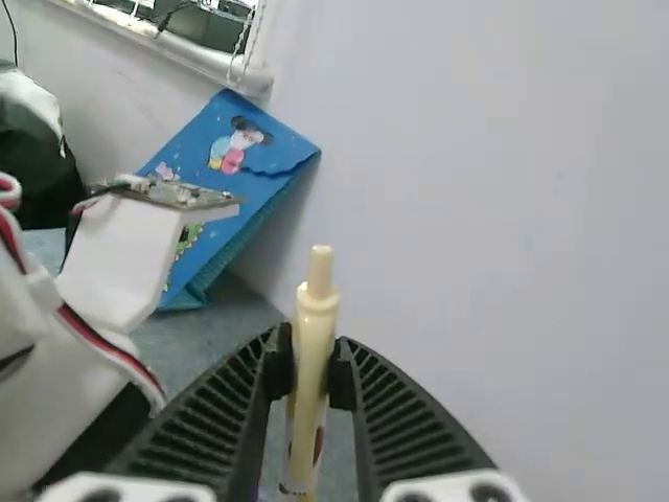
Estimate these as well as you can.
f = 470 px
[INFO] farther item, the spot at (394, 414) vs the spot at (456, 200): The spot at (456, 200).
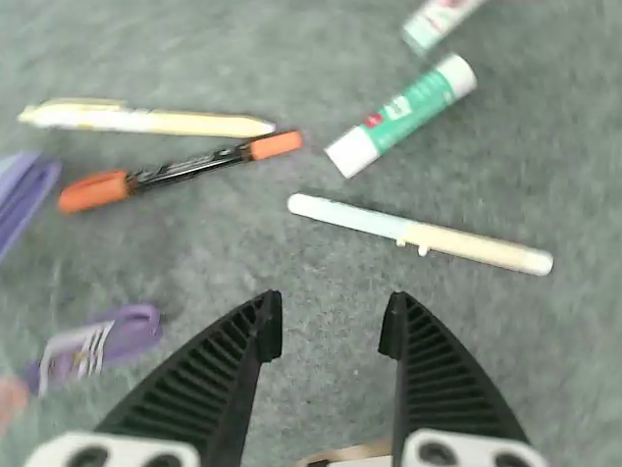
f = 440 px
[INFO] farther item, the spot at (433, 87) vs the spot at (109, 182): The spot at (109, 182).
